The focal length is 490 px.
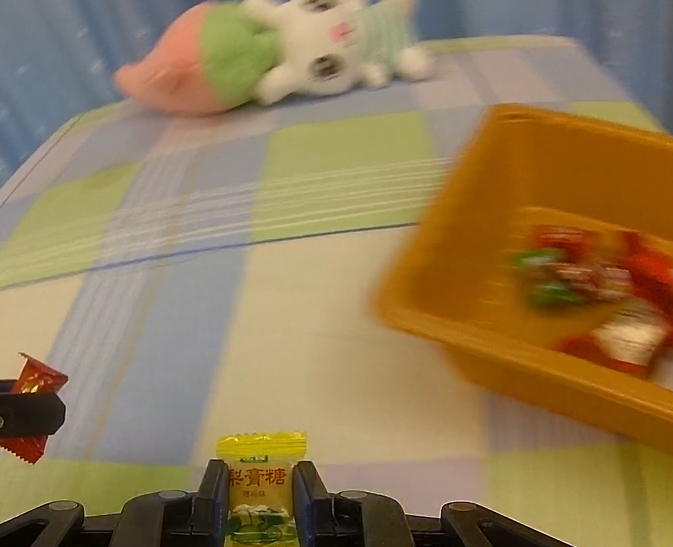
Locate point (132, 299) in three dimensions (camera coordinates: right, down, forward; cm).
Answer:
(-14.8, 1.7, 34.6)

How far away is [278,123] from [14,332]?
0.325 metres

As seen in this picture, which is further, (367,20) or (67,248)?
(367,20)

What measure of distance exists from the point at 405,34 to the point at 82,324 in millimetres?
446

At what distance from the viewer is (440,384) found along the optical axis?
248 millimetres

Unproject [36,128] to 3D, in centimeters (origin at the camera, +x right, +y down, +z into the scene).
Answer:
(-56.5, -30.7, 82.8)

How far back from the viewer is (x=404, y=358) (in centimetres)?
26.5

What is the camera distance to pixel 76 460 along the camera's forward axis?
0.817 feet

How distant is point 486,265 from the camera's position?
11.16 inches

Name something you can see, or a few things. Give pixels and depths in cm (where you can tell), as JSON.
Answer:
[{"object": "yellow candy packet", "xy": [262, 493], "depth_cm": 12.2}, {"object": "red candy", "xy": [36, 383], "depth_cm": 18.4}, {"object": "orange tray", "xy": [448, 306]}]

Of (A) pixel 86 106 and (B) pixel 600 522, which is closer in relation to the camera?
(B) pixel 600 522

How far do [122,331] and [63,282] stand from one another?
0.357 feet

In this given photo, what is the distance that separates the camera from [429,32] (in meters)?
0.716

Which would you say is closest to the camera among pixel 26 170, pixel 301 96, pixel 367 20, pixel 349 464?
pixel 349 464

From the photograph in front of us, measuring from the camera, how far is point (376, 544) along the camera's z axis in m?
0.072

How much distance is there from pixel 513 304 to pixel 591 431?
0.289 feet

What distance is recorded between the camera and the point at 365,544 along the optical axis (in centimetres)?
7.3

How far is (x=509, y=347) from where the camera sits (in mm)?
177
